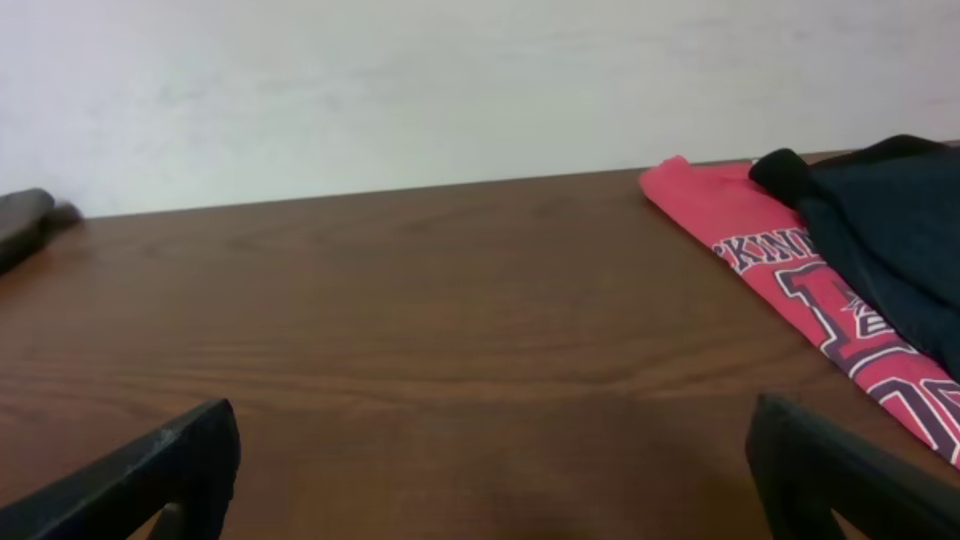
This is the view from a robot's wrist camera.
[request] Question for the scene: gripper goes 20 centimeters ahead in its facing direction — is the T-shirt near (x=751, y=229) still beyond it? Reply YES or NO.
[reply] YES
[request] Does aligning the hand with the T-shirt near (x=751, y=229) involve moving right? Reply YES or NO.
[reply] YES
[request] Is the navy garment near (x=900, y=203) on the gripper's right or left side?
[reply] Right
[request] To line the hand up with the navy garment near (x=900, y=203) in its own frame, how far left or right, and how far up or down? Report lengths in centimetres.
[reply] 30.9 centimeters right, 5.8 centimeters down
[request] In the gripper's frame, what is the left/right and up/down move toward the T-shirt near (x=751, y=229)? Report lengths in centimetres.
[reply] 22.7 centimeters right, 10.0 centimeters down
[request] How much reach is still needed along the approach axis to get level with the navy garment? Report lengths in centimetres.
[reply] Roughly 29.8 centimeters
